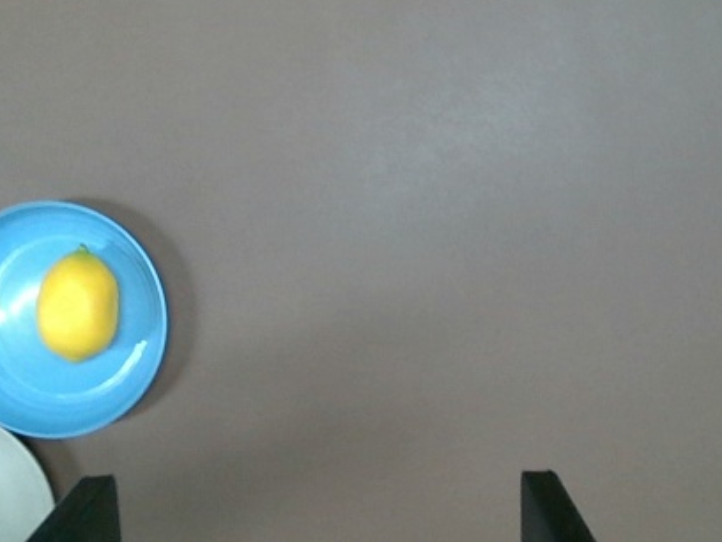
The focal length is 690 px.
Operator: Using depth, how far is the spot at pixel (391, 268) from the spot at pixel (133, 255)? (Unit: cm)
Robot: 21.9
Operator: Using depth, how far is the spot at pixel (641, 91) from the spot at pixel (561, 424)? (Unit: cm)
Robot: 28.8
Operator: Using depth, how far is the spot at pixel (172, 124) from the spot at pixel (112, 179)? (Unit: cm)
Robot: 7.1
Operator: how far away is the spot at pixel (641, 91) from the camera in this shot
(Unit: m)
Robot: 0.563
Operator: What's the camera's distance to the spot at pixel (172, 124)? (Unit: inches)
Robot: 22.9
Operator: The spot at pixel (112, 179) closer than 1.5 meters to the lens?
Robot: Yes
